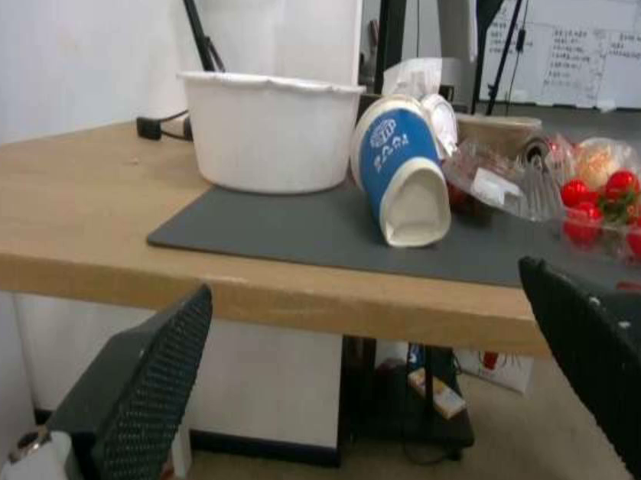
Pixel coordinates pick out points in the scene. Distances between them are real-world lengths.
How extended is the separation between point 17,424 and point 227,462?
574mm

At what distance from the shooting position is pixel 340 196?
0.414m

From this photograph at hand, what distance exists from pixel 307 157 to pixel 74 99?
29.87 inches

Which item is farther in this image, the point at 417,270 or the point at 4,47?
the point at 4,47

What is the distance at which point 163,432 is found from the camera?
0.089 m

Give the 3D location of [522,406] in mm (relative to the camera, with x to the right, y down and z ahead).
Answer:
(732, 451, 1313)

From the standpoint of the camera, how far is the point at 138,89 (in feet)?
2.829

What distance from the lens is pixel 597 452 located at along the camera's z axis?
45.49 inches

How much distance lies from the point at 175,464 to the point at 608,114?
3.171m

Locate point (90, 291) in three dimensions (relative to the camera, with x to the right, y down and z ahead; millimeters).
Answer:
(-148, 25, 246)

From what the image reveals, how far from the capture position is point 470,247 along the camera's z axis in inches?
12.03

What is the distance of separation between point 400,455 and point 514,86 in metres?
2.055

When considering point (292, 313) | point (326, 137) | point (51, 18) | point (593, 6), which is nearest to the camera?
point (292, 313)

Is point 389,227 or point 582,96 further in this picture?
point 582,96

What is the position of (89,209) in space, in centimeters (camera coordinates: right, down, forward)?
(-20.1, -2.0, 33.3)

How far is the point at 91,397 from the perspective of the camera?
0.074m

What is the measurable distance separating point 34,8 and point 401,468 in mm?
1251

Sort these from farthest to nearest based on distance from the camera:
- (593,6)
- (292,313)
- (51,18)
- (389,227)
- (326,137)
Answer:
(593,6)
(51,18)
(326,137)
(389,227)
(292,313)

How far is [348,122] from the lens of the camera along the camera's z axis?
411mm

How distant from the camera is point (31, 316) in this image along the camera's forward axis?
1.029 metres

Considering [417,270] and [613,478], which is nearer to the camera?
[417,270]

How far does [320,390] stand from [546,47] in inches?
90.24

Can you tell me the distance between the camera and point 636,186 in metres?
0.330
